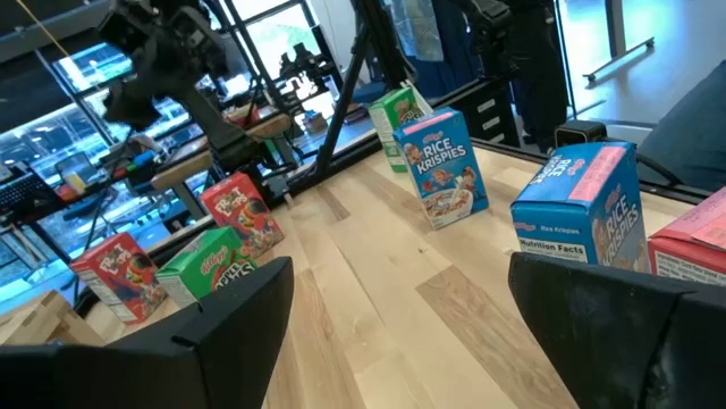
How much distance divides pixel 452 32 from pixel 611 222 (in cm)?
337.9

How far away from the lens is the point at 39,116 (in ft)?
11.974

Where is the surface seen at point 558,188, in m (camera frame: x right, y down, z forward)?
(0.106, -0.011, 0.202)

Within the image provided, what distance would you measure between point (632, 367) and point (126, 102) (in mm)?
529

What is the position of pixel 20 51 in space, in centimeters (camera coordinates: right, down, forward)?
(-331.3, -150.1, 349.0)

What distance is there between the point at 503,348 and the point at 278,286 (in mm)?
230

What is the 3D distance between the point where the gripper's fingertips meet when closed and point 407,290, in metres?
0.272

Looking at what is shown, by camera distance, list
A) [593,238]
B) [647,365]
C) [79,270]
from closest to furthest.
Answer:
[647,365] → [593,238] → [79,270]

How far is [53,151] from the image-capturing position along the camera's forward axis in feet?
12.175

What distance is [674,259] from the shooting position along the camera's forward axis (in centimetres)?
14.4

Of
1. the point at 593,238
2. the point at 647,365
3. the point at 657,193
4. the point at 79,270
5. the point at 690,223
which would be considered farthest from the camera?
the point at 79,270

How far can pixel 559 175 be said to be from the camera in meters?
0.213

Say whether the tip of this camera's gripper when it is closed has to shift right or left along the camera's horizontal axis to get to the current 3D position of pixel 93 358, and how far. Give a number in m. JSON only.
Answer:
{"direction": "left", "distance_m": 0.040}

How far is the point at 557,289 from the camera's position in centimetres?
8.3

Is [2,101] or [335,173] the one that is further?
[2,101]

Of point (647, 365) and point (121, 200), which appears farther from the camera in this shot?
point (121, 200)

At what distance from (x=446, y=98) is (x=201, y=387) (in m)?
0.867

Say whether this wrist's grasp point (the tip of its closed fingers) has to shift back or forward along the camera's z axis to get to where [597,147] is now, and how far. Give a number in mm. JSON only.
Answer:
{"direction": "forward", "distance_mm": 113}

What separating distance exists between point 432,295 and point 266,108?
88.05 inches

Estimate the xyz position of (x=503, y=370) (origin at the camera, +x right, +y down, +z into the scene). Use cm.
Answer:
(9.5, 11.3, 25.4)

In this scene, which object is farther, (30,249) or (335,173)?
(30,249)

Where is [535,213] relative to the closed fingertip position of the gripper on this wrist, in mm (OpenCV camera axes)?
(82, -17, 91)

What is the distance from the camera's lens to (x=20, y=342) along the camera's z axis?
0.726ft

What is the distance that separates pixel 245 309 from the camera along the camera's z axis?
0.248 feet

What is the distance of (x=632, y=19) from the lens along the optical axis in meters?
2.646

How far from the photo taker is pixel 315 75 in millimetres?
2379

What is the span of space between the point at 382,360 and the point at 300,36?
3692 mm
